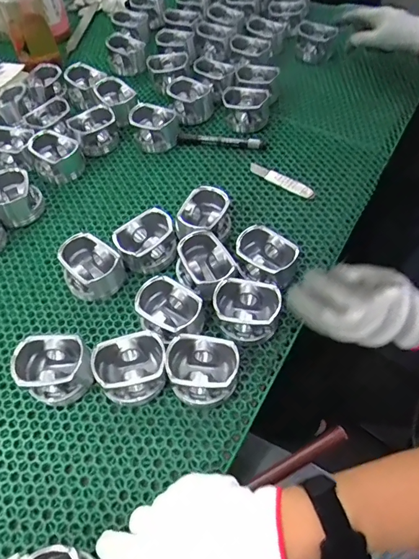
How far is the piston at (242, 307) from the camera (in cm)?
48.4
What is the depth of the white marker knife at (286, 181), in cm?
62.3
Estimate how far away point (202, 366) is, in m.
0.42
